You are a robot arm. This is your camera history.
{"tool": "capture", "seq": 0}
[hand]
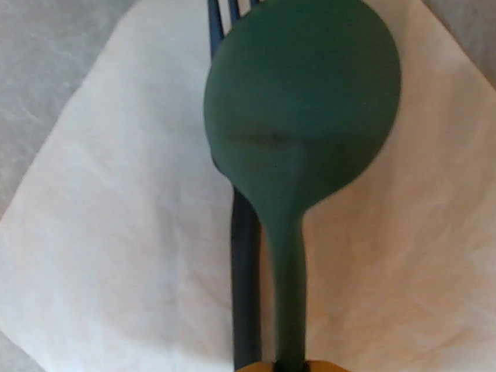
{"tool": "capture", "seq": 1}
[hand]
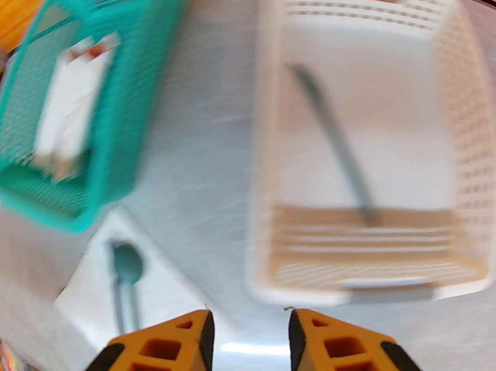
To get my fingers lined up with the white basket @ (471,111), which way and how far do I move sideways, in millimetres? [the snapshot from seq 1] right by 222 millimetres
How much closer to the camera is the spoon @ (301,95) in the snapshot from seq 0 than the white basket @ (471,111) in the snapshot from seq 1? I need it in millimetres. 124 millimetres
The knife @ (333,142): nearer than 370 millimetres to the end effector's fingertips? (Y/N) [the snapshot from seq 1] Y
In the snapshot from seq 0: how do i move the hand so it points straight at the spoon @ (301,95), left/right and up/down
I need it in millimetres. right by 1 millimetre and up by 63 millimetres
